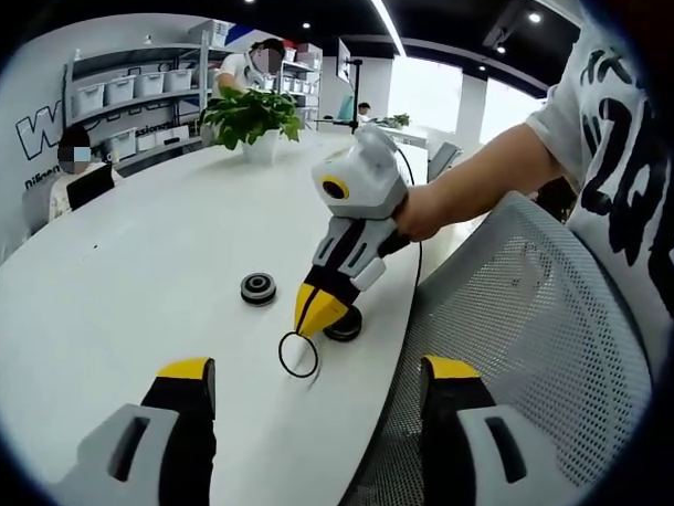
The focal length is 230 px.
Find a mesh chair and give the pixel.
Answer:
(509, 317)

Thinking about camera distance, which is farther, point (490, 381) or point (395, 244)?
point (395, 244)

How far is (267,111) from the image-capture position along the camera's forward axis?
25.76 inches

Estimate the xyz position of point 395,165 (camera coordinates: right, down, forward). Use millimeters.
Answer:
(52, -78, 193)

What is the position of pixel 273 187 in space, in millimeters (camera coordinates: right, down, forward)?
(-169, -177, 594)

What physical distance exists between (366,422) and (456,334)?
5.10 inches

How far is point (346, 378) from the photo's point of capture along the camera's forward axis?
20.2 centimetres

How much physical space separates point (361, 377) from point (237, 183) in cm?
60.0

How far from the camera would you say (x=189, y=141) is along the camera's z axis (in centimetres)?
189.4

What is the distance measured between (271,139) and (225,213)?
1.513 ft

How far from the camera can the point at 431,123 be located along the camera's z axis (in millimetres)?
4384

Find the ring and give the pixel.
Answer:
[298, 355]

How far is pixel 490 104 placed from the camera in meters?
3.62

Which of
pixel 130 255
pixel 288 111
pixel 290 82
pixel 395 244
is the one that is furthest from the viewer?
pixel 290 82

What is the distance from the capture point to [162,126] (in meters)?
1.92

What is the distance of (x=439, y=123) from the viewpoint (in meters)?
4.32

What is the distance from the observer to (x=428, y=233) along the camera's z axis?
246mm

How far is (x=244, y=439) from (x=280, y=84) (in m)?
3.98

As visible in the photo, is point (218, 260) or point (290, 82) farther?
point (290, 82)
